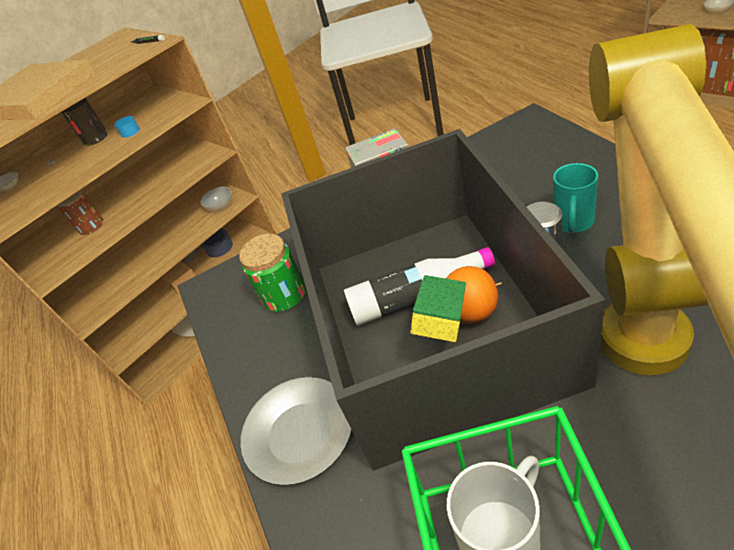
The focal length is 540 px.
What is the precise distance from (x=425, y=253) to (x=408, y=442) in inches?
14.23

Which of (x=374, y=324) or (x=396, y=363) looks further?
(x=374, y=324)

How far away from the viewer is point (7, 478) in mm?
1648

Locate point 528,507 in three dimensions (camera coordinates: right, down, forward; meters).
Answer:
(0.169, 0.244, 0.566)

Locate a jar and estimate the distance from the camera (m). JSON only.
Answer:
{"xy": [272, 272], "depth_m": 0.840}

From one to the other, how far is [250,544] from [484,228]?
0.992 m

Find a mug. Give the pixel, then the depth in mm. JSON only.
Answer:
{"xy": [495, 507], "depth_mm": 607}

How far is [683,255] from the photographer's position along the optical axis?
0.585m

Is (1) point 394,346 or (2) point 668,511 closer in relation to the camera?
(2) point 668,511

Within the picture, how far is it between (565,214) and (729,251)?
0.484 m

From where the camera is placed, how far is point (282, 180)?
8.025 ft

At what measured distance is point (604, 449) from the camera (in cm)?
62.7

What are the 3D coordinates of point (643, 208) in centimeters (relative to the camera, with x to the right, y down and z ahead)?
(29.8, -7.2, 58.1)

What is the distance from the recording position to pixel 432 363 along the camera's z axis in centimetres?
56.1

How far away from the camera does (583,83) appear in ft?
7.915

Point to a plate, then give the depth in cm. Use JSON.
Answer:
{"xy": [294, 432], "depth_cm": 73.5}

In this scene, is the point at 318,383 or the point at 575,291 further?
the point at 318,383

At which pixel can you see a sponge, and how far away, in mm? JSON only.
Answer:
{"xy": [439, 308], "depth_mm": 664}

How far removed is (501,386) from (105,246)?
1.201m

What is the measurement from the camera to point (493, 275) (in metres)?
0.848

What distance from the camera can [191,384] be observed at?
68.29 inches
